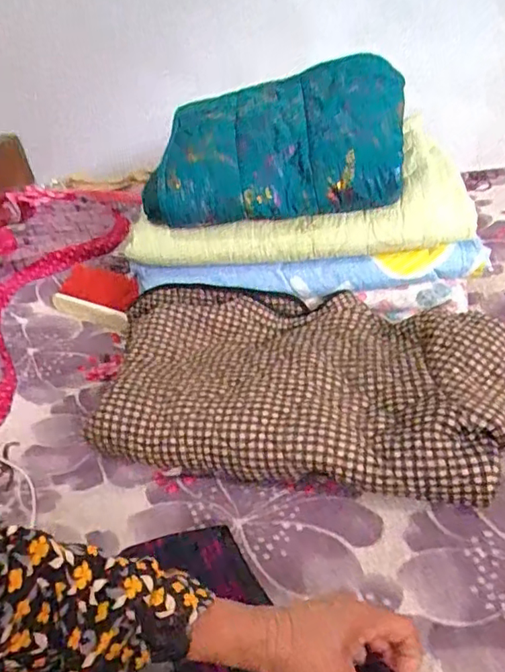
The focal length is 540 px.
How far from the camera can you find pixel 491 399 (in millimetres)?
530

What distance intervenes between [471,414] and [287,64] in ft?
2.763

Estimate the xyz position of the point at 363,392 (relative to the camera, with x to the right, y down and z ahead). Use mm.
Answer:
(123, 62, 597)

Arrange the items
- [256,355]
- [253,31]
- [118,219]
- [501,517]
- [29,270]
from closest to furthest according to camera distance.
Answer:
1. [501,517]
2. [256,355]
3. [253,31]
4. [29,270]
5. [118,219]

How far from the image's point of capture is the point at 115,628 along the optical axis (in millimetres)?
307

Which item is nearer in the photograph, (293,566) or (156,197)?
(293,566)

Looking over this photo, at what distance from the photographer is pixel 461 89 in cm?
120.2

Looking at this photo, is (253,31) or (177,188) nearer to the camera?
(177,188)

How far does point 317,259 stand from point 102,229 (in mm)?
632

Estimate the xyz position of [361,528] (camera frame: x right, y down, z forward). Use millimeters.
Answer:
(108, 191, 535)

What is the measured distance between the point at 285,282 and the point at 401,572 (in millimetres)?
407

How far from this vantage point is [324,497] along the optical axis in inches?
22.18

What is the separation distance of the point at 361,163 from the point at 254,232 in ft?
0.535

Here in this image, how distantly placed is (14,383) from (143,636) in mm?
582

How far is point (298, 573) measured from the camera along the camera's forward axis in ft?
1.690

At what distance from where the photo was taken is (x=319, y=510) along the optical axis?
554mm

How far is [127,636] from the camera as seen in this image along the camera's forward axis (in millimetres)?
312

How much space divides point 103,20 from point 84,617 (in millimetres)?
541

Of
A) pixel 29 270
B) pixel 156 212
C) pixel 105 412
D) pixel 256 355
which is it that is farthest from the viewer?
pixel 29 270

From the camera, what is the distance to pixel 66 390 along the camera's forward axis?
78.9 cm

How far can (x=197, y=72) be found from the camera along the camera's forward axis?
0.956m

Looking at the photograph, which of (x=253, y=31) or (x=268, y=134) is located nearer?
(x=268, y=134)

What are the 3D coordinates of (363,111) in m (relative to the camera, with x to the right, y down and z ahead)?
(0.147, -0.298, 0.716)
